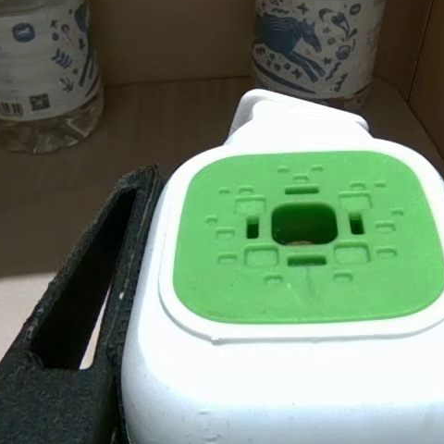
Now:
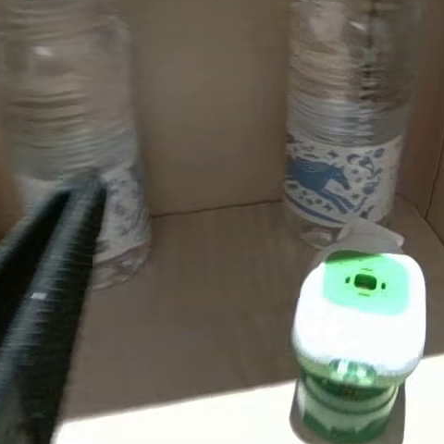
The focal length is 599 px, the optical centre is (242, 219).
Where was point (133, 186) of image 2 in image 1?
[79, 34]
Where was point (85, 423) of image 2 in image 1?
[12, 280]
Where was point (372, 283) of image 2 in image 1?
moved
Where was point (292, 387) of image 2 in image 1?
hidden
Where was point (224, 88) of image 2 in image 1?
out of view
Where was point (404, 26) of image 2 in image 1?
out of view
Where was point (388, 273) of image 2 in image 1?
moved
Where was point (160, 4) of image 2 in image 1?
out of view
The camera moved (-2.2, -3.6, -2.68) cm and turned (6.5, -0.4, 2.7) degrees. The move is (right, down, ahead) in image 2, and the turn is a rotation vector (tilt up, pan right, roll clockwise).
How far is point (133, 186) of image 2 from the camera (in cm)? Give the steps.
Same point in image 1: (79, 34)
Lens distortion: small
Without the rotation = (79, 34) rotated by (-6.5, 0.4, -2.7) degrees = (81, 114)
Disparity in y = 114 - 186 = -72 px
Pixels from centre = 114 - 219 = -105 px
Depth = (focal length * move down - pixels from centre * move ahead) / disparity = (599 * (-3.6) - (-105) * (-2.68)) / (-72) = (-2156.4 - 281.4) / (-72) = -2437.8 / (-72) = 33.9 cm
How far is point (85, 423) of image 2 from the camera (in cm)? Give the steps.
Same point in image 1: (12, 280)
Lens distortion: small
Without the rotation = (12, 280) rotated by (-6.5, 0.4, -2.7) degrees = (17, 360)
Disparity in x = 17 - 85 = -68 px
Pixels from centre = 17 - 242 = -225 px
Depth = (focal length * move right - pixels from centre * move ahead) / disparity = (599 * (-2.2) - (-225) * (-2.68)) / (-68) = (-1317.8 - 603) / (-68) = -1920.8 / (-68) = 28.2 cm
